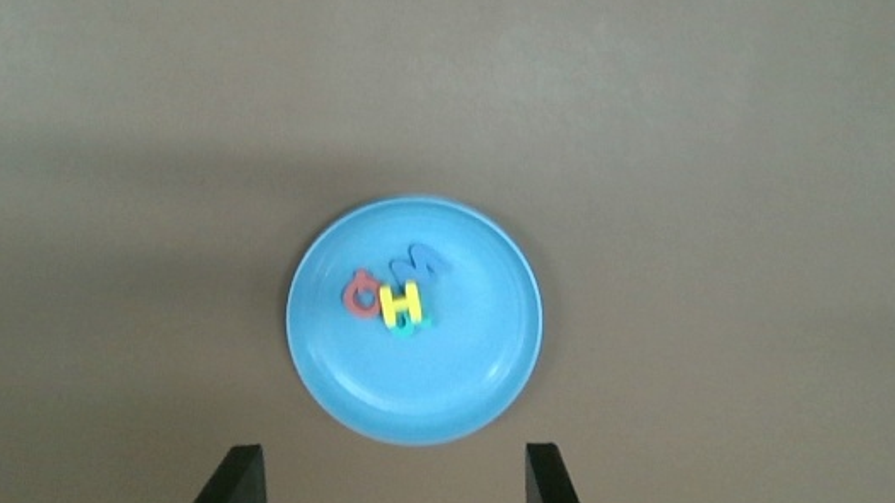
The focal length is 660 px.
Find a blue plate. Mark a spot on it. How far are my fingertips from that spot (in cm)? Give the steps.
Where the fingertips would meet: at (394, 468), depth ≈ 16.4 cm
Blue plate: at (413, 306), depth ≈ 51.0 cm
Forward = object depth − fingertip depth = 51.0 − 16.4 = 34.6 cm
Right of the fingertips ≈ -0.8 cm
Down from the fingertips ≈ 0.0 cm
Straight-line distance = √(forward² + right² + down²) = √(34.6² + (-0.8)² + 0.0²) = 34.6 cm
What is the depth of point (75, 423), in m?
0.539
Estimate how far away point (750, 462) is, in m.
0.551
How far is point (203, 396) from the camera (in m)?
0.536
